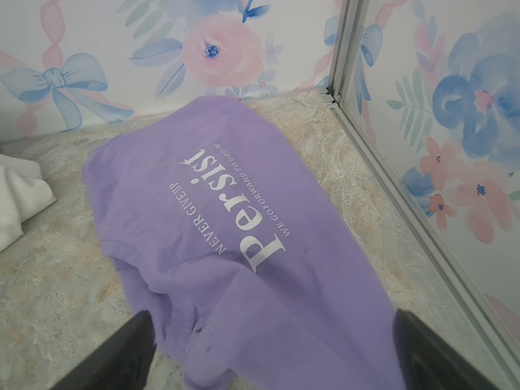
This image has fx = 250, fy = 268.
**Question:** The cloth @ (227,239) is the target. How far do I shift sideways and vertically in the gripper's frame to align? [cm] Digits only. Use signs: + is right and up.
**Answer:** (-5.3, -10.3)

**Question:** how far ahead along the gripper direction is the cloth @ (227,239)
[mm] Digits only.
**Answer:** 173

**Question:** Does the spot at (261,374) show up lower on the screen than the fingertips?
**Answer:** yes

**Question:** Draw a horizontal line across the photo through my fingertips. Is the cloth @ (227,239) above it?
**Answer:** yes

